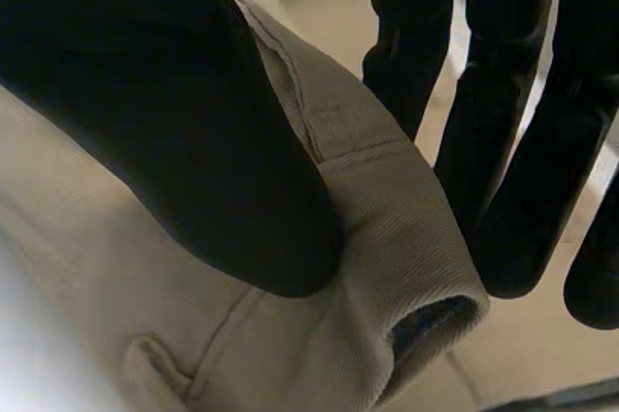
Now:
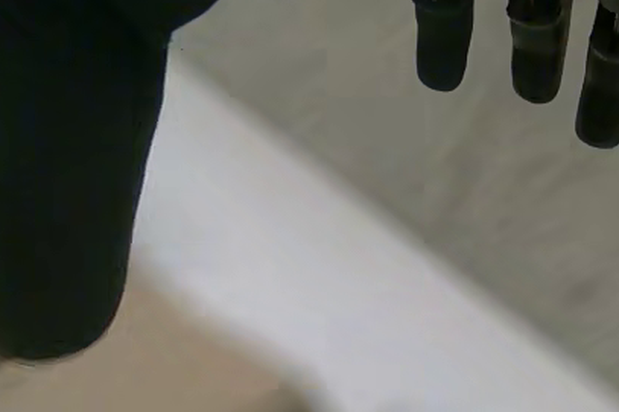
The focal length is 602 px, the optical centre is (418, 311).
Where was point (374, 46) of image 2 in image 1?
out of view
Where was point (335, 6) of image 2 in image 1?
out of view
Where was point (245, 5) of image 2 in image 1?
out of view
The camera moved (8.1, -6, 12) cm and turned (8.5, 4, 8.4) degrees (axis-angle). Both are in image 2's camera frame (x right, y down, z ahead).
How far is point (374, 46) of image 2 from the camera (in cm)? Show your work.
In image 1: out of view, so can't triangulate
Estimated depth ~ 68.8 cm
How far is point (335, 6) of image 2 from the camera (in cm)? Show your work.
In image 1: out of view, so can't triangulate
Estimated depth ~ 70.4 cm
